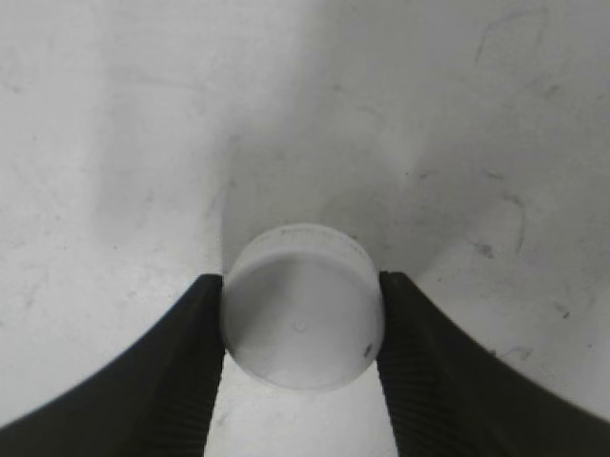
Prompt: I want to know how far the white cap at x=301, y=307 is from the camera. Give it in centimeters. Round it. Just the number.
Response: 11

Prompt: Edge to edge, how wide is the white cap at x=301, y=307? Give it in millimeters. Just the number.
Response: 37

